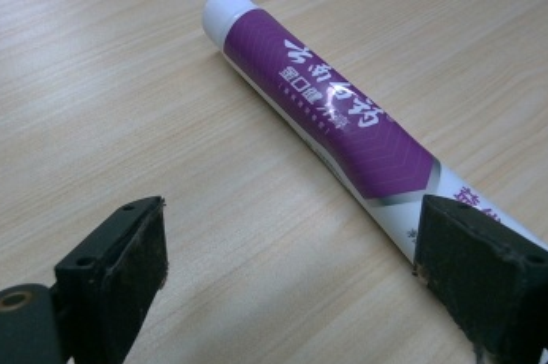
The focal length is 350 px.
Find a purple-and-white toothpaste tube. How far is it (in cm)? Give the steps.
Position in the image: (387, 170)
Edges: (337, 176), (388, 116)
Apparent size = sqrt((388 - 337)^2 + (176 - 116)^2) = 79 px
Real size: about 3.1 cm
Depth = focal length * real size / apparent size = 350 * 3.1 / 79 = 13.7 cm
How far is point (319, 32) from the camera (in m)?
0.204
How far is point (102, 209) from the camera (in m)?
0.140
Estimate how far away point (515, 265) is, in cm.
6.1
